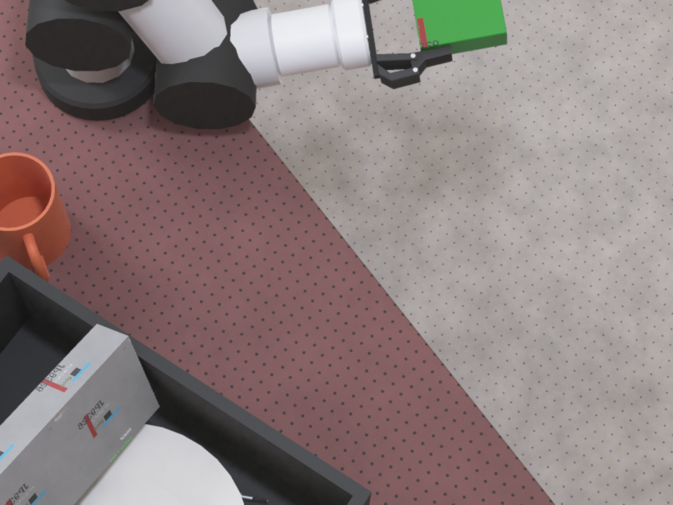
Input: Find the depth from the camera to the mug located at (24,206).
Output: About 4.9 feet.
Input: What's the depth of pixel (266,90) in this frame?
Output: About 7.7 feet.
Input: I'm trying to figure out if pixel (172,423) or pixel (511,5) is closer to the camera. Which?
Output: Pixel (172,423).
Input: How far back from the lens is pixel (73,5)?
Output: About 4.5 feet.
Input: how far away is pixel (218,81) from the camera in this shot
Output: About 4.6 feet.
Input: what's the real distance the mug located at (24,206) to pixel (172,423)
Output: About 0.9 feet.
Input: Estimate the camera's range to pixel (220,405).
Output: About 4.2 feet.
